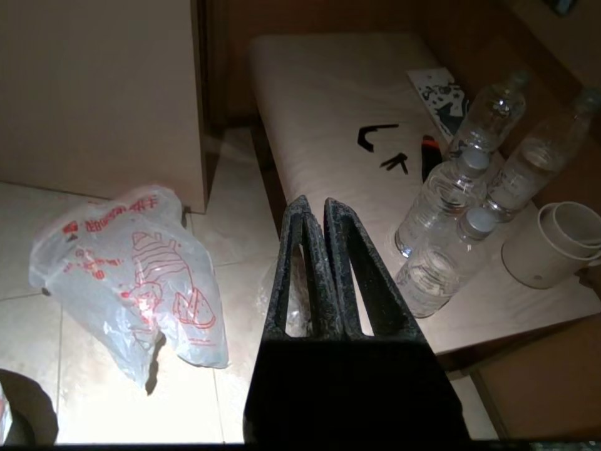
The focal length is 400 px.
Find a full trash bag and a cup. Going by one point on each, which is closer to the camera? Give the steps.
Full trash bag: at (133, 276), depth ≈ 85.5 cm
Cup: at (557, 244), depth ≈ 52.3 cm
Depths: 52.3 < 85.5
Answer: cup
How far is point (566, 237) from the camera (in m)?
0.508
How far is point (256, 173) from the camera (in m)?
1.159
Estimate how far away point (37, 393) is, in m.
0.789
